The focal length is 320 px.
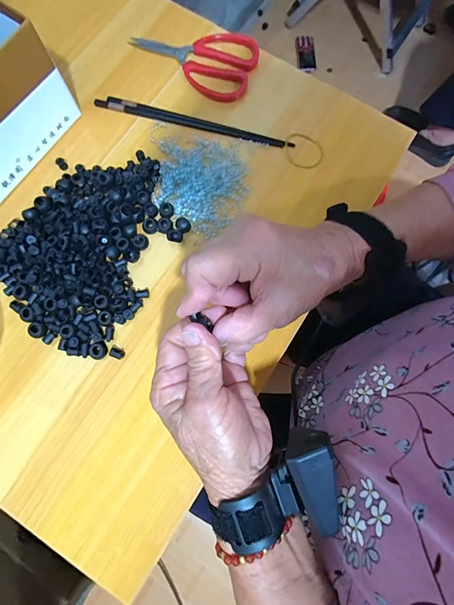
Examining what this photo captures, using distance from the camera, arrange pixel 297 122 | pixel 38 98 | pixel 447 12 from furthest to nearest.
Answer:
pixel 447 12
pixel 297 122
pixel 38 98

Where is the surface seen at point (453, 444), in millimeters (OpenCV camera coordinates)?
(143, 89, 205)

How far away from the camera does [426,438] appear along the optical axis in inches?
8.70

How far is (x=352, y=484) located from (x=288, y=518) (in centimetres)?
6.0

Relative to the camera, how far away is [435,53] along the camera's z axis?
3.532 feet

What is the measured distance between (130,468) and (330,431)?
0.646ft

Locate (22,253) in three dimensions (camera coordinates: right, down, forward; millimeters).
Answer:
(-219, -52, 346)

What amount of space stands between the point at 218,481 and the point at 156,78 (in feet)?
1.535

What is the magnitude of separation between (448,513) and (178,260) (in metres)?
0.307

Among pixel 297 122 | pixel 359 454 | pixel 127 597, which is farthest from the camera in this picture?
pixel 297 122

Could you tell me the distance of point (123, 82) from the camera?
1.378 feet

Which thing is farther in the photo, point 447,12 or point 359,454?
point 447,12

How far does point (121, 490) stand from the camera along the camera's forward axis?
315 mm

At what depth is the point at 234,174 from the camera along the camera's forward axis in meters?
0.384

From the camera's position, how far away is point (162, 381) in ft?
0.768

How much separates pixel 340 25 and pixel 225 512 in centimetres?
139.6

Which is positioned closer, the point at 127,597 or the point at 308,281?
the point at 308,281

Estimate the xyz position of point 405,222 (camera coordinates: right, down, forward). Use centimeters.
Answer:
(13.7, -6.2, 24.9)

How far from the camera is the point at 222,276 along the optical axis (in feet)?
0.679

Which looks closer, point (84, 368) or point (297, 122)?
point (84, 368)

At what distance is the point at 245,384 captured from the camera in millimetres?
269

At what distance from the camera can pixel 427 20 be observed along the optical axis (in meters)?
1.073

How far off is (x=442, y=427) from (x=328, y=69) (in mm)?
1203
